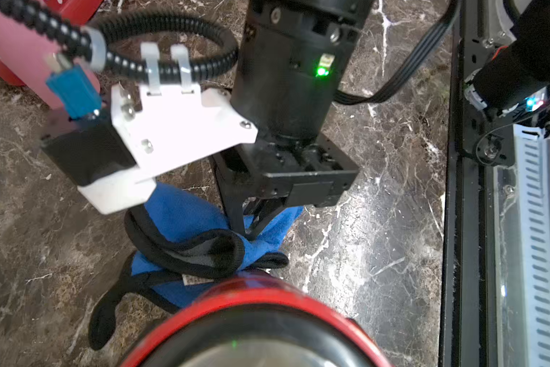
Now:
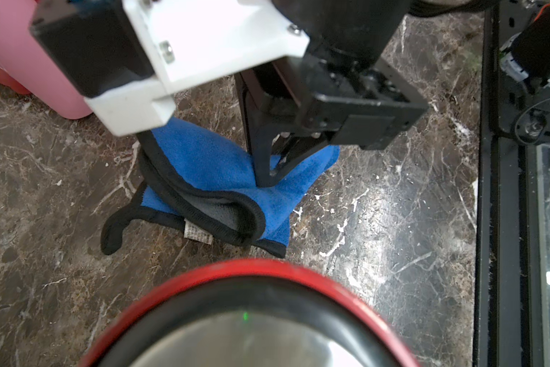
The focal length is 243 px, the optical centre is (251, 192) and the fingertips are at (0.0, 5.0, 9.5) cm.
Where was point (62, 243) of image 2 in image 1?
[49, 238]
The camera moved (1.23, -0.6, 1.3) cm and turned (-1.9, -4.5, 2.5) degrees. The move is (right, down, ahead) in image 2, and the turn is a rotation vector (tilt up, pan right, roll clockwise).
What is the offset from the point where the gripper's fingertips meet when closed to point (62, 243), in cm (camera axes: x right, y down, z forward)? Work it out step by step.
Same point in image 1: (49, 238)
Lens distortion: small
Corrected for the turn = (49, 238) rotated by (1.9, 4.5, -2.5) degrees = (82, 235)
Disparity in x = 82 - 62 = 20 px
Pixels from centre = 82 - 251 = -169 px
Depth = (focal length * move right - pixels from centre * move ahead) / disparity = (243 * 1.23 - (-169) * 1.3) / 20 = (298.89 - (-219.7)) / 20 = 518.59 / 20 = 25.9 cm
Right of the camera ~ -20.2 cm
Down from the camera ~ 5.1 cm
From the fingertips = (right, down, depth) - fingertips = (-20.2, 5.1, 25.9) - (0.0, 5.0, 9.5) = (-20.2, 0.1, 16.4) cm
Between the fingers? no
